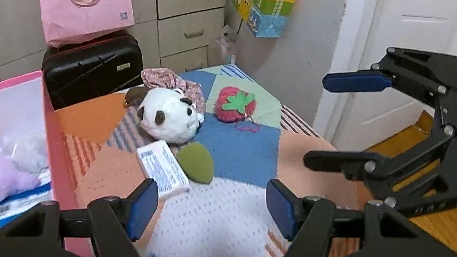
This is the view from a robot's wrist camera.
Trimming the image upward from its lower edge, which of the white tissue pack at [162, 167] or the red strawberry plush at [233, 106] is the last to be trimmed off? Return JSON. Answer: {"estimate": "the red strawberry plush"}
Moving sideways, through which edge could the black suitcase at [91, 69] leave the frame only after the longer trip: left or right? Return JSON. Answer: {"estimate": "right"}
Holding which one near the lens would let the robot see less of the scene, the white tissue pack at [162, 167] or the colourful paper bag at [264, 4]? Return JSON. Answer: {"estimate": "the colourful paper bag"}
